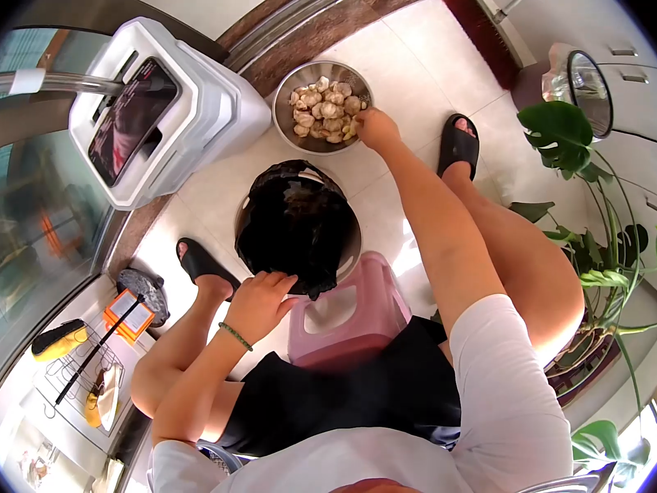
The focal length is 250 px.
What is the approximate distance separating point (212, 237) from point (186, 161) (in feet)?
1.798

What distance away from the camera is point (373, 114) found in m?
0.447

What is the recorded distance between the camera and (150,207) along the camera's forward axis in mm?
687

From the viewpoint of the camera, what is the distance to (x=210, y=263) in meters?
0.768

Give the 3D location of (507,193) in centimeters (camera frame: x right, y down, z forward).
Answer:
(58.2, -17.9, 65.7)

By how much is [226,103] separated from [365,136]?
0.279 meters

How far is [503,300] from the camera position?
0.634 feet

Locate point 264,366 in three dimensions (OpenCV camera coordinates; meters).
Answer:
(-0.144, 0.270, 0.509)

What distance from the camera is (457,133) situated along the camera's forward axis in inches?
21.47

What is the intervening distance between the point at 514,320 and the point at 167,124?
0.406m

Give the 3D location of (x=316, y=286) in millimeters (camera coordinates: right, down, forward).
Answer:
(-23, 74, 465)

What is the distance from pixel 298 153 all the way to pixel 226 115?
0.404m

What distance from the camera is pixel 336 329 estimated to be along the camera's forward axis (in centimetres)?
56.8

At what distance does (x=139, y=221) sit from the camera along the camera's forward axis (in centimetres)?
71.0

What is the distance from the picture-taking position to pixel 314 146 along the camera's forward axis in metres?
0.632

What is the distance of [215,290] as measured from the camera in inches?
26.78

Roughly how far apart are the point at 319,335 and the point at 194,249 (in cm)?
47.7
